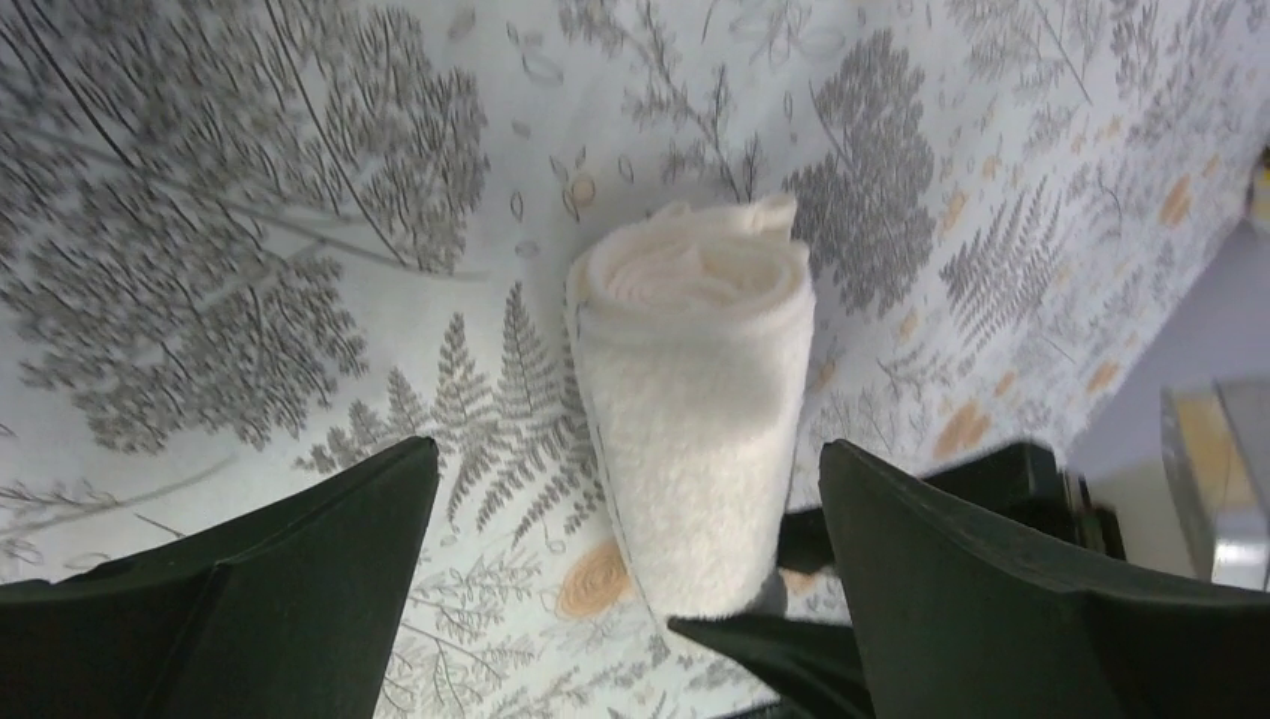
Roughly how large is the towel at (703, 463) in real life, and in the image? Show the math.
Real size ~ 13.1 cm
Edges: (680, 203), (717, 617)
Size in the image = sqrt((717 - 680)**2 + (617 - 203)**2) = 416 px
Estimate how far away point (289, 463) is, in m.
0.156
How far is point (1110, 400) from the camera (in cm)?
69.6
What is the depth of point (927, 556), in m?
0.094
